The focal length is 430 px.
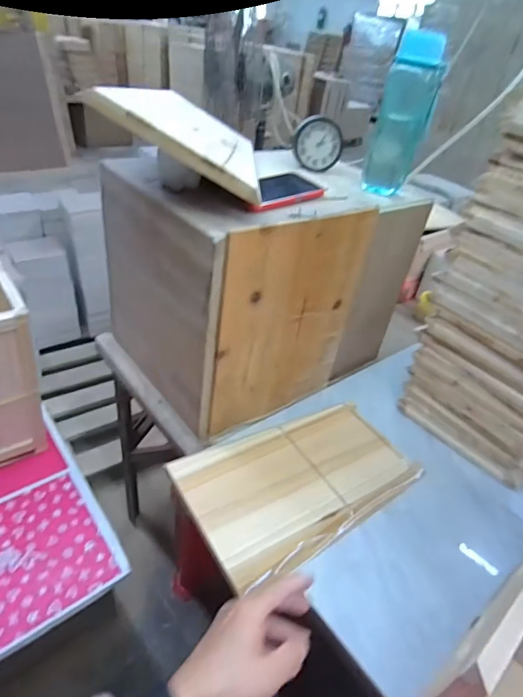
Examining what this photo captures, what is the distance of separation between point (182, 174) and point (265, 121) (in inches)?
47.42

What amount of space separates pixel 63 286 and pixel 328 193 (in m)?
1.25

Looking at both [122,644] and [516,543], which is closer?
[516,543]

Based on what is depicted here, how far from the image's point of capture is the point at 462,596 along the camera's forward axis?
1.840 feet

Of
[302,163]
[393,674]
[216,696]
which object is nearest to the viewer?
[216,696]

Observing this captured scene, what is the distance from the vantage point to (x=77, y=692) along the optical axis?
3.127 ft

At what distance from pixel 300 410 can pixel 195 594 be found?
68.4 cm

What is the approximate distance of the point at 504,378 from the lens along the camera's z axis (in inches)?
26.25

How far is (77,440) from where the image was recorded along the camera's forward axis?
151.0cm

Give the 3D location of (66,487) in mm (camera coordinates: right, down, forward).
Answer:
(-416, 296, 920)

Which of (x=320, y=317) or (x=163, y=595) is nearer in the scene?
(x=320, y=317)

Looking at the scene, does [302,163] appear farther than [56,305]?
No

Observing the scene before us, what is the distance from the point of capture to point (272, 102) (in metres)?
1.61

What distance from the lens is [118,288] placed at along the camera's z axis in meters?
0.81

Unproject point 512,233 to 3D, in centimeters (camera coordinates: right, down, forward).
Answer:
(35.2, -16.2, 60.4)

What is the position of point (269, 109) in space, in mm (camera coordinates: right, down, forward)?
(31, -904, 1630)

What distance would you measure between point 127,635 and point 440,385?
960 millimetres

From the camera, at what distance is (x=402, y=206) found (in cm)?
71.3

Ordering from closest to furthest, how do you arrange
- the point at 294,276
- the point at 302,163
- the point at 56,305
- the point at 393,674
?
the point at 393,674
the point at 294,276
the point at 302,163
the point at 56,305

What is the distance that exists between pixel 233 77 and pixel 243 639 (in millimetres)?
1679

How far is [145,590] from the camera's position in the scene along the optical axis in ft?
3.84

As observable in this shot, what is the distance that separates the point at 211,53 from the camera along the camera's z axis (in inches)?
64.56

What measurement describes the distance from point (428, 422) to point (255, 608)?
1.790 feet
